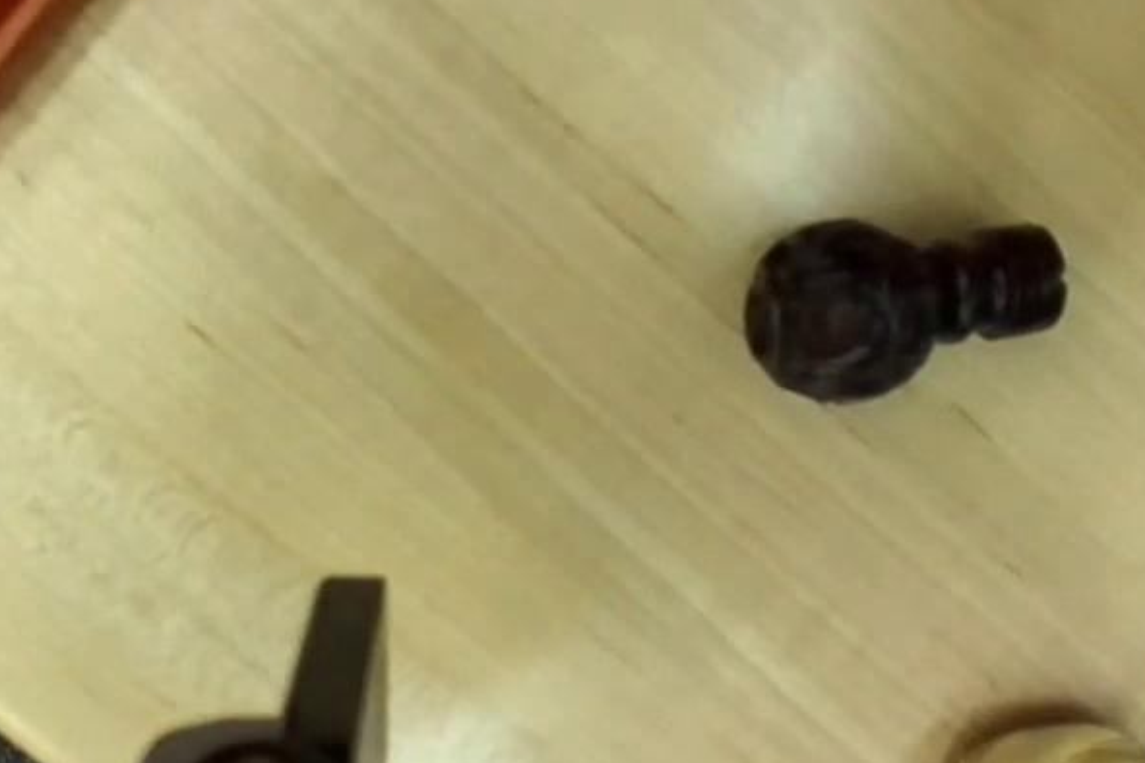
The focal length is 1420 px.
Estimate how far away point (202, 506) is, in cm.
22.3
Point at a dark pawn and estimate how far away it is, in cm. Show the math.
Location: (857, 293)
Endpoints: (746, 311), (1062, 311)
Apparent span = 1062 - 746 = 316 px
Actual span ≈ 4.6 cm
Distance = focal length * actual span / apparent span = 1420 * 4.6 / 316 = 20.7 cm
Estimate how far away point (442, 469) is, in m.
0.223
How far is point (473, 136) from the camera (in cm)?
21.4
